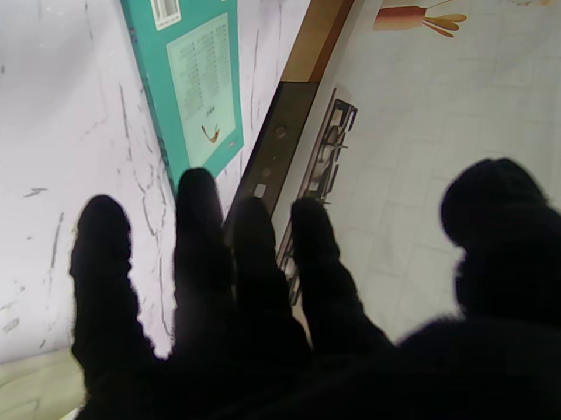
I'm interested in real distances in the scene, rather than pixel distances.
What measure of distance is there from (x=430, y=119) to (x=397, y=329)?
1.352ft

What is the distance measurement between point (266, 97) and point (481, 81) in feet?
1.455

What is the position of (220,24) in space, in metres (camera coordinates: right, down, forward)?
(-0.066, -0.202, 0.340)

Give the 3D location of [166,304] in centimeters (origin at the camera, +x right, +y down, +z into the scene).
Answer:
(-14.1, 11.6, 37.6)

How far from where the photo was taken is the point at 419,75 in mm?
721

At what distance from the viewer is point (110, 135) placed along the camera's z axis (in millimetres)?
223

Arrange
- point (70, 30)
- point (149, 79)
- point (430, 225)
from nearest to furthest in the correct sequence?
point (70, 30), point (149, 79), point (430, 225)

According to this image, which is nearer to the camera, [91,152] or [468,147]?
[91,152]

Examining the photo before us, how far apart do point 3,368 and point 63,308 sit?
5.0 cm

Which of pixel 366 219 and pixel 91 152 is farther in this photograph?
pixel 366 219

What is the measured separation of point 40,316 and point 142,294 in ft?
0.416

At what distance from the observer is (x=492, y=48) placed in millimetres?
727

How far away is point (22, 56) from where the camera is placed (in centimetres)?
14.8

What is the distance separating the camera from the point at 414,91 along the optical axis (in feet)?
2.322

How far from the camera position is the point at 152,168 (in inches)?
11.21

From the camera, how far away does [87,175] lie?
0.209 metres

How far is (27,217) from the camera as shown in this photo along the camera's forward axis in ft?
0.554

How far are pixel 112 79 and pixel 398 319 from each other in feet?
1.705

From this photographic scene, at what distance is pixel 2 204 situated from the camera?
5.99 inches

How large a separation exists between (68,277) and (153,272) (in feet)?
0.396

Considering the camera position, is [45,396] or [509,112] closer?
[45,396]

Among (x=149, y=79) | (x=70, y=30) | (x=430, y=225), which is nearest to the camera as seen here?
(x=70, y=30)

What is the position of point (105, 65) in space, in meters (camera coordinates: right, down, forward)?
(-0.120, -0.100, 0.204)
